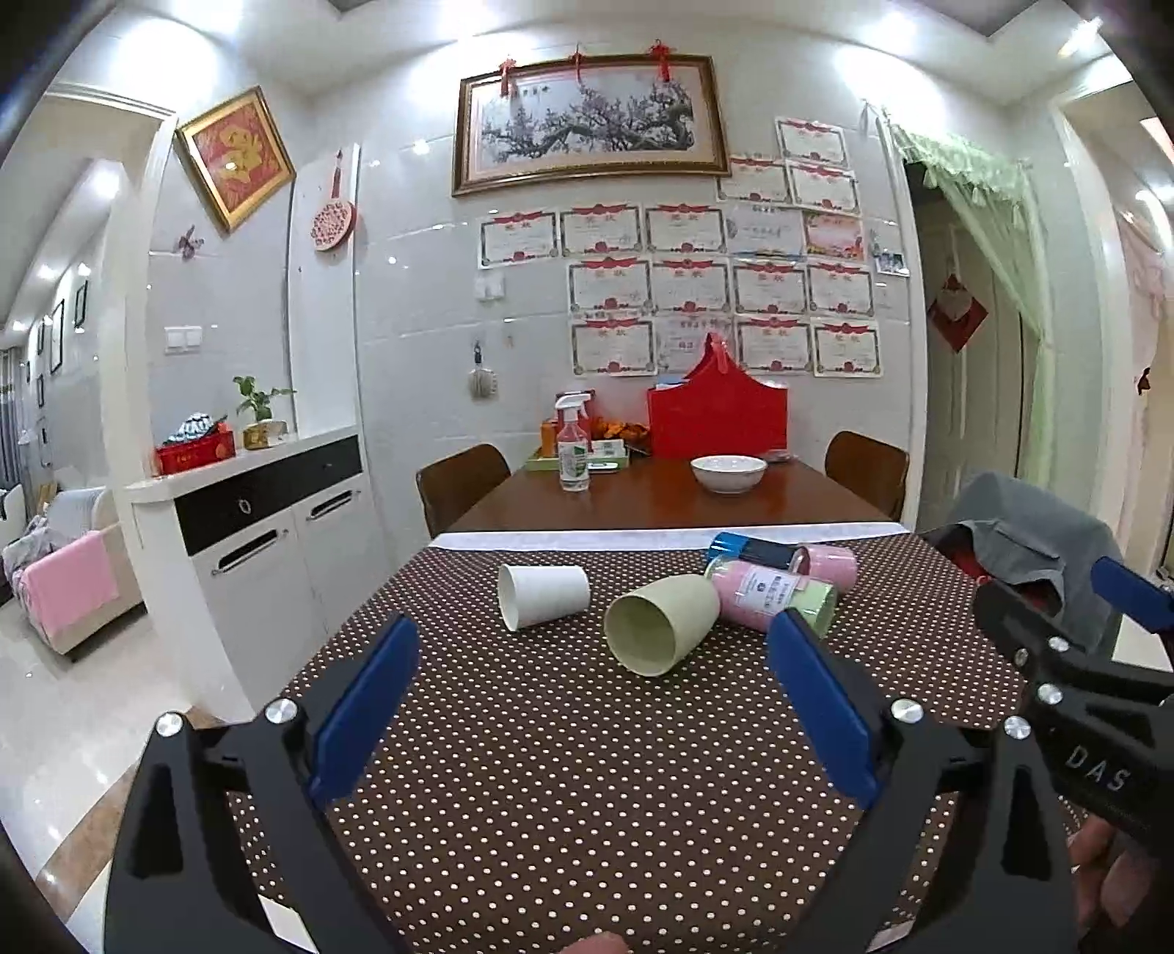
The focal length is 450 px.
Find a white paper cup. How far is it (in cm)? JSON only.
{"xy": [532, 594], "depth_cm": 45.5}
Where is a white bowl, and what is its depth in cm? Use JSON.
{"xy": [719, 478], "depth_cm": 91.2}
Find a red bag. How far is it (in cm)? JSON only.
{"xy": [723, 412], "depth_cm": 124.4}
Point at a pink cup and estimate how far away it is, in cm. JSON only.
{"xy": [833, 564], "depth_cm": 45.7}
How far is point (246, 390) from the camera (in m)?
1.118
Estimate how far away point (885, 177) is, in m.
1.114
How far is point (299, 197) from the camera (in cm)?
130.1
